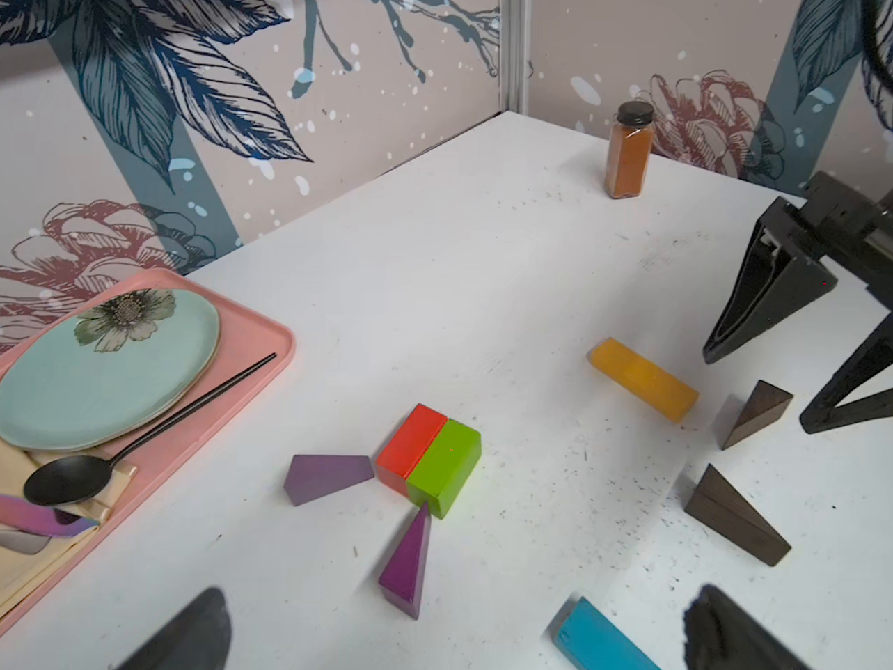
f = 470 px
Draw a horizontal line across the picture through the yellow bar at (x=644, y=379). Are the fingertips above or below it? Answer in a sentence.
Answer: In the picture, the fingertips are below the yellow bar at (x=644, y=379).
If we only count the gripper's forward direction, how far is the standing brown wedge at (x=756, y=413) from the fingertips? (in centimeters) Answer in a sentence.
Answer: The forward offset of the standing brown wedge at (x=756, y=413) from the gripper's fingertips along the gripper's axis is 23.6 centimeters.
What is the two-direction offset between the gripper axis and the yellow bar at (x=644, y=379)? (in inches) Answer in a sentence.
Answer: To center the yellow bar at (x=644, y=379) on the tool axis, the gripper moves 6.5 inches right and 4.9 inches down.
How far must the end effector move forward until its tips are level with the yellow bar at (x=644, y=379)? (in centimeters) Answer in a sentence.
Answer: The axial distance from the jaws to the yellow bar at (x=644, y=379) is 28.8 centimeters.
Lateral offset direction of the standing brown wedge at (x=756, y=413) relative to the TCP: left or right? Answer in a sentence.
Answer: Aligning the TCP with the standing brown wedge at (x=756, y=413) requires a shift to the right.
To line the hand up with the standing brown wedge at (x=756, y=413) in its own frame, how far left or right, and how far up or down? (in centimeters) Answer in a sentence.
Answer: The in-plane displacement from the gripper axis to the standing brown wedge at (x=756, y=413) amounts to 23.2 centimeters right and 12.3 centimeters down.
